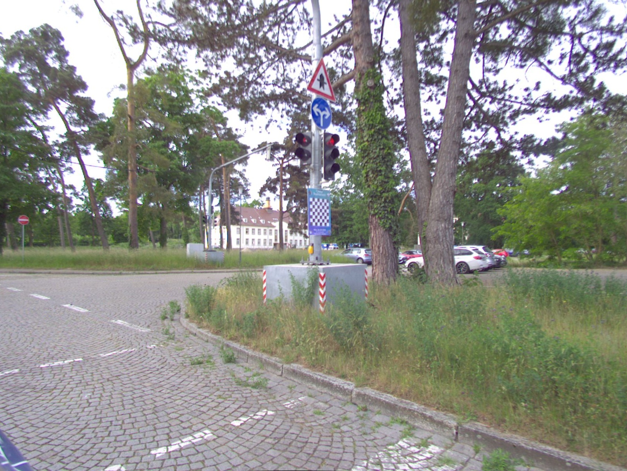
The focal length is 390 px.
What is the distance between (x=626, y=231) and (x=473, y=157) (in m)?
18.5

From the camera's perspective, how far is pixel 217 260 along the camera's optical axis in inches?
1009

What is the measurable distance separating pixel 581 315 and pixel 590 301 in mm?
282

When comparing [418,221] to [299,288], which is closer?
[299,288]

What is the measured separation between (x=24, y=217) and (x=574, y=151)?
39.2 meters

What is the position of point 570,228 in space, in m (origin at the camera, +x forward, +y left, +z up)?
(24.21, -15.45, 0.41)

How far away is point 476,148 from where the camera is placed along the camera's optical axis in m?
13.2

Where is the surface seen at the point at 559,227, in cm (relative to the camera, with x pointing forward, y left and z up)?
(2980, -1825, 55)

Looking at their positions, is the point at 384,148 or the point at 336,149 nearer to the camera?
the point at 336,149

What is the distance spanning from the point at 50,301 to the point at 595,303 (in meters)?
12.6

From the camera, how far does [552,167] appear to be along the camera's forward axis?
78.3 ft

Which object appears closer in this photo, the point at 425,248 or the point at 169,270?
the point at 425,248

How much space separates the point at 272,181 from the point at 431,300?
3675 centimetres

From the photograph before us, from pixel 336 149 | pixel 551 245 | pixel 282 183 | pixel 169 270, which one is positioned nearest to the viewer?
pixel 336 149

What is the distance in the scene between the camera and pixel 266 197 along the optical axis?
1708 inches

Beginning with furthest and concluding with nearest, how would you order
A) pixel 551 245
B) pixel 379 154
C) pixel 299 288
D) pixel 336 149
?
1. pixel 551 245
2. pixel 379 154
3. pixel 336 149
4. pixel 299 288

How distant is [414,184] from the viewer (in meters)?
10.5

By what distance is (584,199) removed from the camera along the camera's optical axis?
27.2 m

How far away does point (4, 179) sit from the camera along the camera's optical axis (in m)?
25.1

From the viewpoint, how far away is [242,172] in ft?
218

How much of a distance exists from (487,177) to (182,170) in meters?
29.3

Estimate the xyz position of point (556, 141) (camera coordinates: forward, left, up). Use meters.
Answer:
(13.72, -8.30, 3.14)

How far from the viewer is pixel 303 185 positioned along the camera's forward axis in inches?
1572
